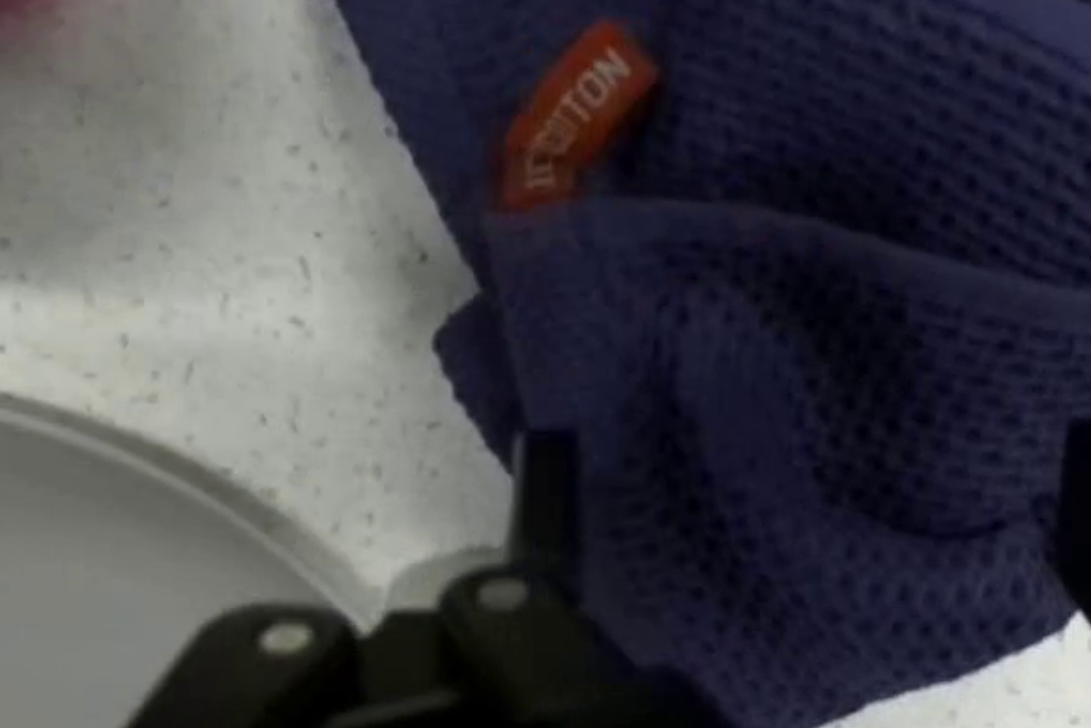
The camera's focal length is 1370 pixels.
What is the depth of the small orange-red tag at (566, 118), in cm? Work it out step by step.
Real size ≈ 1.5 cm
Endpoints: (534, 93), (610, 154)
Size in pixels = √((610 - 534)² + (154 - 93)²) = 97 px
Distance from the camera = focal length × real size / size in pixels = 1370 × 1.5 / 97 = 21.2 cm
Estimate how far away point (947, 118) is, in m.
0.197
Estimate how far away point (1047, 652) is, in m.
0.289
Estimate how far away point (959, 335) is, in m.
0.212
